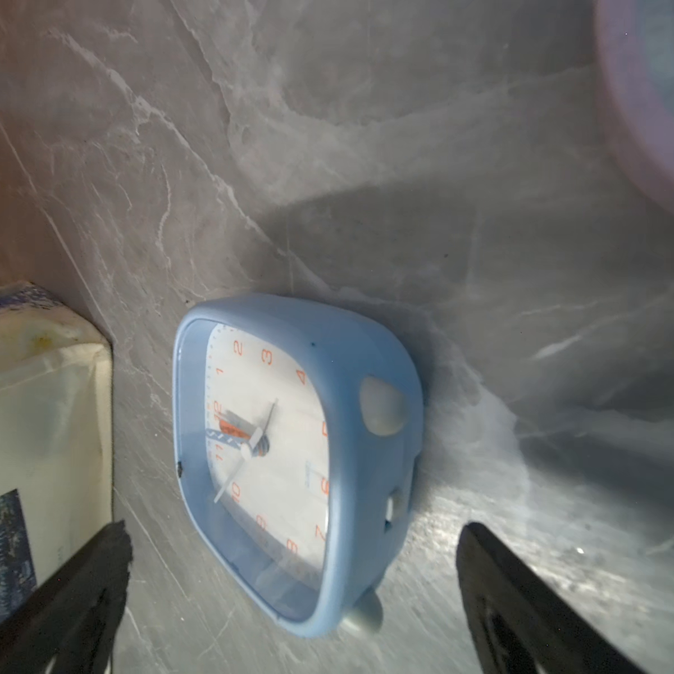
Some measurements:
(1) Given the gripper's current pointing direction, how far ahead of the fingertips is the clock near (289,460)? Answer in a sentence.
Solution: The clock near (289,460) lies ahead of the gripper tips, along the gripper axis, by 0.027 m.
